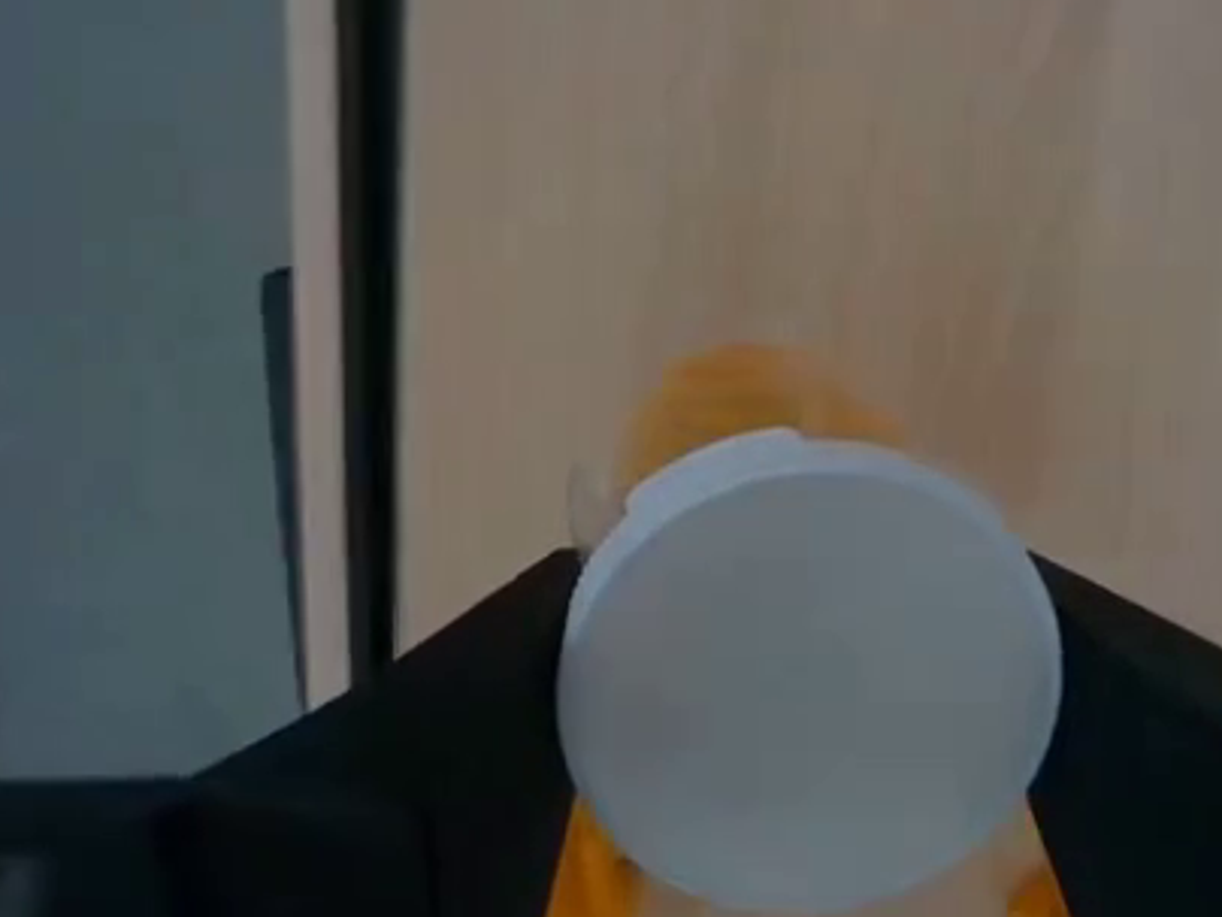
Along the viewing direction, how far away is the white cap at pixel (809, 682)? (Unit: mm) 82 millimetres
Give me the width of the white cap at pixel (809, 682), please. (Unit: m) 0.042 metres
